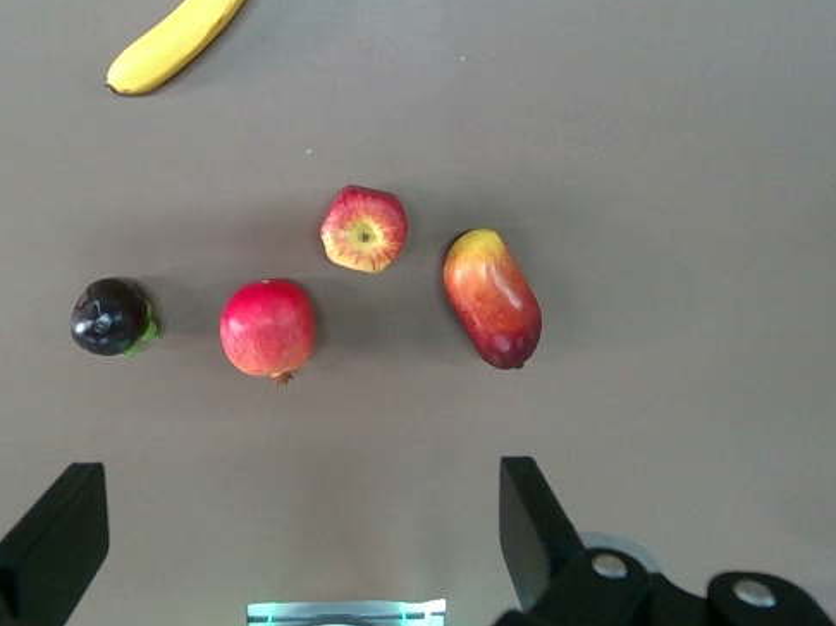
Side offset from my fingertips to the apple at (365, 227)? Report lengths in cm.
right 2.2
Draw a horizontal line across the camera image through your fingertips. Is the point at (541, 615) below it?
yes
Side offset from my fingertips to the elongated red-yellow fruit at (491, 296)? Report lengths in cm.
right 12.1
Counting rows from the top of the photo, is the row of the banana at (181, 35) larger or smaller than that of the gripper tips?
smaller
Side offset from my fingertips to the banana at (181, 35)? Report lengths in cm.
left 11.4
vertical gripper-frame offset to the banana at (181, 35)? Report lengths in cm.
up 17.1
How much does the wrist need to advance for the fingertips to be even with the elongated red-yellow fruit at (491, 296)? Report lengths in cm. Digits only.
35.8
